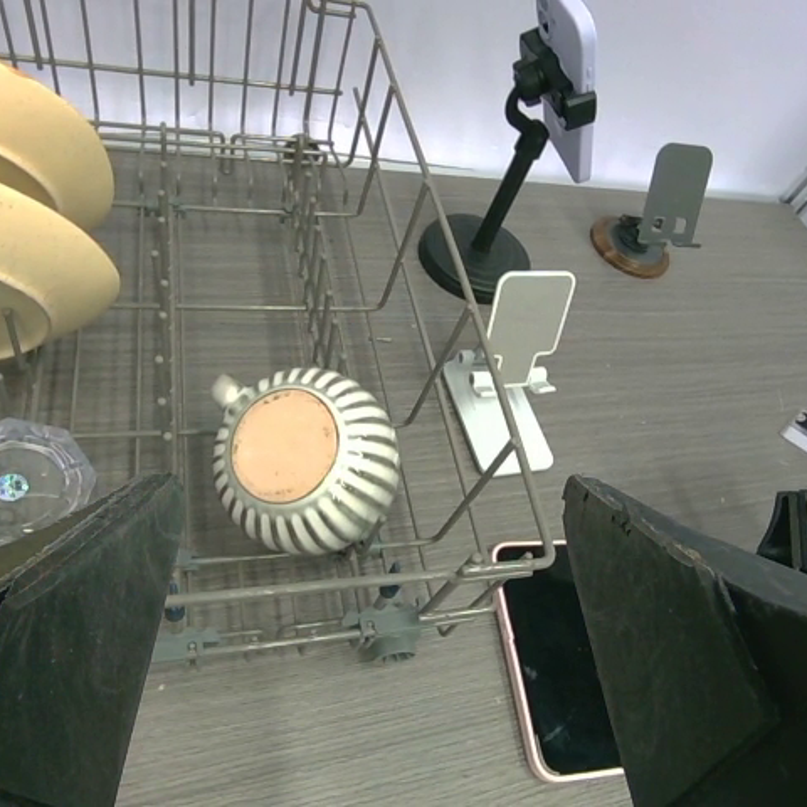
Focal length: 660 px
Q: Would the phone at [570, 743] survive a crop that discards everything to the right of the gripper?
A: no
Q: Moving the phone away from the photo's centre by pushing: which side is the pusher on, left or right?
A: left
